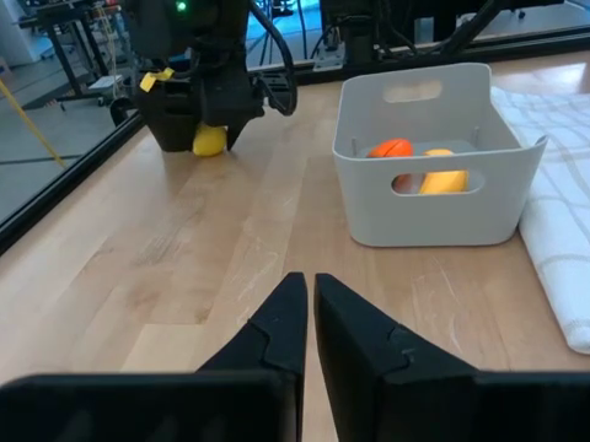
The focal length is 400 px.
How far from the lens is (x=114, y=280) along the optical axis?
33.4cm

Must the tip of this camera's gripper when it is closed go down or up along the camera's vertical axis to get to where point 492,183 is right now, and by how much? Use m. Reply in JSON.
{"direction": "up", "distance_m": 0.045}

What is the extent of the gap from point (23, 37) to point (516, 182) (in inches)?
250.60

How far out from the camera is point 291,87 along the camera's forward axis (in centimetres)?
47.4

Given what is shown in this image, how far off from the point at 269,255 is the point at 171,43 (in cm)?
20.1

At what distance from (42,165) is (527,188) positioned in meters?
3.418

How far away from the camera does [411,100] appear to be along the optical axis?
43.6 centimetres

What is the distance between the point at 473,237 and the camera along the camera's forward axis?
297 millimetres

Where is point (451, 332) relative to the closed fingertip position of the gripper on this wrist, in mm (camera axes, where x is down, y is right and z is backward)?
(47, 90, -135)

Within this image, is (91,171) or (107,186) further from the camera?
(91,171)

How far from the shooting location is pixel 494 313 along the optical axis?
0.825 ft

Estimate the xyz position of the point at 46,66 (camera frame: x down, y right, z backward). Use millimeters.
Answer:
(-1995, -3218, -4970)

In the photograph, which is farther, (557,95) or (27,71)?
(27,71)

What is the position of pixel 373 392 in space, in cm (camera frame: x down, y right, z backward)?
(2.7, 1.2, -6.3)

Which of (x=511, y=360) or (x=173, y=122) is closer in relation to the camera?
(x=511, y=360)

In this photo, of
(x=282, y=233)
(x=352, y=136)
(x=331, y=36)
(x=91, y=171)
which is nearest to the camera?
(x=282, y=233)

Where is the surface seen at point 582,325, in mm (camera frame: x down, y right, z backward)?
(57, 156, -222)

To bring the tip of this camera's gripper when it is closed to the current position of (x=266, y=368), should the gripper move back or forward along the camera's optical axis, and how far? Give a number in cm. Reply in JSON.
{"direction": "back", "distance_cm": 5.2}

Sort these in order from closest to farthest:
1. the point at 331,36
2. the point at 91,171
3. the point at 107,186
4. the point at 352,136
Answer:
the point at 352,136 → the point at 107,186 → the point at 91,171 → the point at 331,36

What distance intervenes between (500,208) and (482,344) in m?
0.098

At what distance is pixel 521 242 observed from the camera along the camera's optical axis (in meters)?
0.300

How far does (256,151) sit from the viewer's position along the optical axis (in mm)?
511

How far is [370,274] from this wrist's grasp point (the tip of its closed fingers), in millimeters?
194

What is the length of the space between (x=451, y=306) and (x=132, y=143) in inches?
20.95

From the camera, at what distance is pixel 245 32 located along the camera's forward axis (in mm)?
413

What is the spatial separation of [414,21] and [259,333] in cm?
111.1

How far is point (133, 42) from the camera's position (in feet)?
1.146
